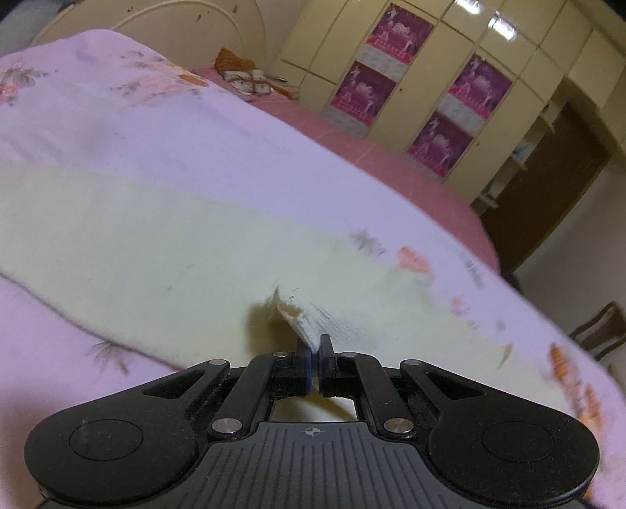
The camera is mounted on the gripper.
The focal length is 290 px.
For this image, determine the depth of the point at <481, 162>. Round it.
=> Roughly 2.02 metres.
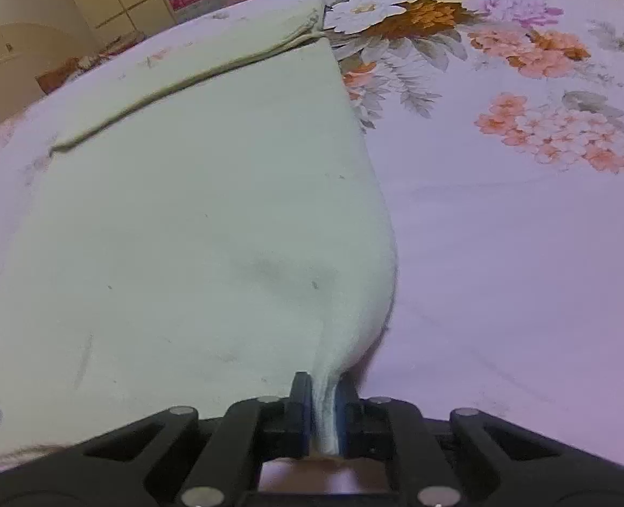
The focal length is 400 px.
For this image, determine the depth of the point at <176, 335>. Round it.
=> Roughly 0.18 metres.
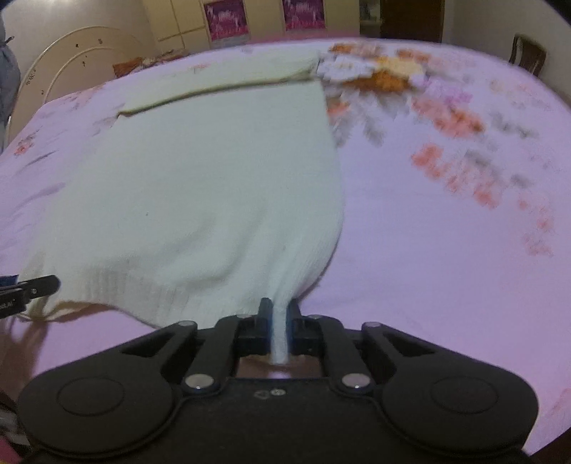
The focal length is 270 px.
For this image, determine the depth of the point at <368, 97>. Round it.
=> Roughly 0.31 metres.
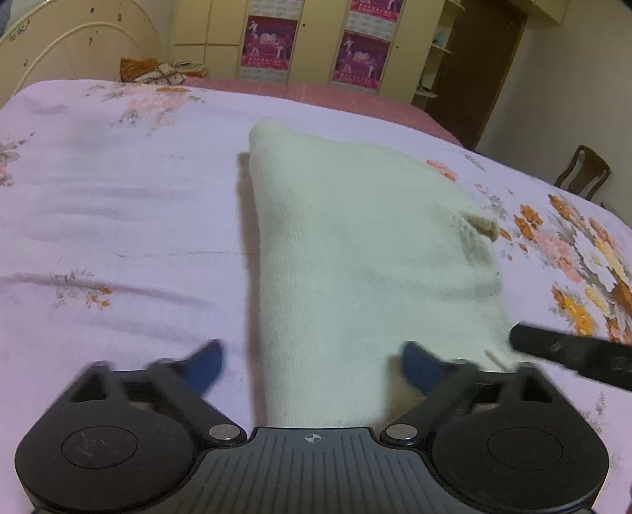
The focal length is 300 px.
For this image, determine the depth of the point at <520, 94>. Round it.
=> Roughly 2.36 metres.
